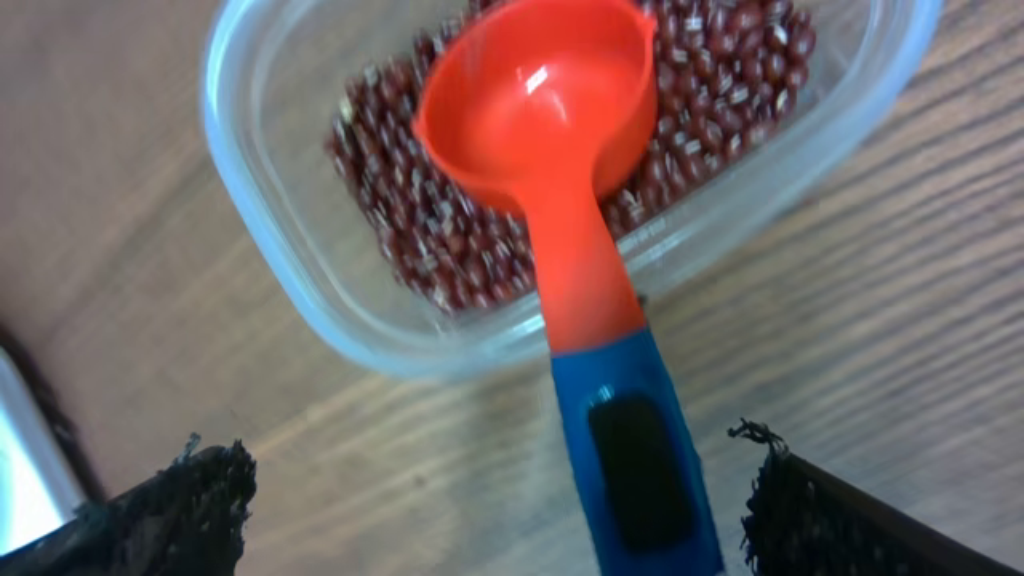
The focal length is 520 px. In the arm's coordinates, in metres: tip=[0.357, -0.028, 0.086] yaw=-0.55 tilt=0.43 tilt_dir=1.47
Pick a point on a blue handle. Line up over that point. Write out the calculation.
Blue handle: pixel (634, 458)
Going straight down, the gripper lands at: (561, 370)
Offset right in the image ~ 0.022 m
Offset up in the image ~ 0.006 m (measured in the arm's xy plane; from this camera angle, the point appears below the landing spot)
Image right, in the arm's axes = (cos(yaw), sin(yaw)) = (cos(-0.55), sin(-0.55)) = (0.853, -0.523)
Image up, in the arm's axes = (-sin(yaw), cos(yaw)) = (0.523, 0.853)
Move = offset right * image right + offset up * image up = 0.022 * (0.853, -0.523) + 0.006 * (0.523, 0.853) = (0.022, -0.006) m
Target = tip + move = (0.357, -0.028) + (0.022, -0.006) = (0.379, -0.034) m
Length of the move = sqrt(0.022**2 + (-0.006)**2) = 0.023 m
Lined up to begin with (within 0.02 m)? 0.023 >= 0.02, so no
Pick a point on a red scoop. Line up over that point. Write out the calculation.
Red scoop: pixel (538, 109)
Going straight down, the gripper lands at: (561, 370)
Offset right in the image ~ -0.004 m
Offset up in the image ~ 0.085 m
Image right, in the arm's axes = (cos(yaw), sin(yaw)) = (cos(-0.55), sin(-0.55)) = (0.853, -0.523)
Image up, in the arm's axes = (-sin(yaw), cos(yaw)) = (0.523, 0.853)
Move = offset right * image right + offset up * image up = -0.004 * (0.853, -0.523) + 0.085 * (0.523, 0.853) = (0.041, 0.075) m
Target = tip + move = (0.357, -0.028) + (0.041, 0.075) = (0.398, 0.047) m
Length of the move = sqrt(0.041**2 + 0.075**2) = 0.085 m
Lined up to begin with (within 0.02 m)? 0.085 >= 0.02, so no
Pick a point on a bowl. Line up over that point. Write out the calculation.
Bowl: pixel (290, 45)
Going straight down, the gripper lands at: (561, 370)
Offset right in the image ~ -0.067 m
Offset up in the image ~ 0.097 m
Image right, in the arm's axes = (cos(yaw), sin(yaw)) = (cos(-0.55), sin(-0.55)) = (0.853, -0.523)
Image up, in the arm's axes = (-sin(yaw), cos(yaw)) = (0.523, 0.853)
Move = offset right * image right + offset up * image up = -0.067 * (0.853, -0.523) + 0.097 * (0.523, 0.853) = (-0.006, 0.118) m
Target = tip + move = (0.357, -0.028) + (-0.006, 0.118) = (0.351, 0.090) m
Length of the move = sqrt((-0.006)**2 + 0.118**2) = 0.118 m
Lined up to begin with (within 0.02 m)? 0.118 >= 0.02, so no
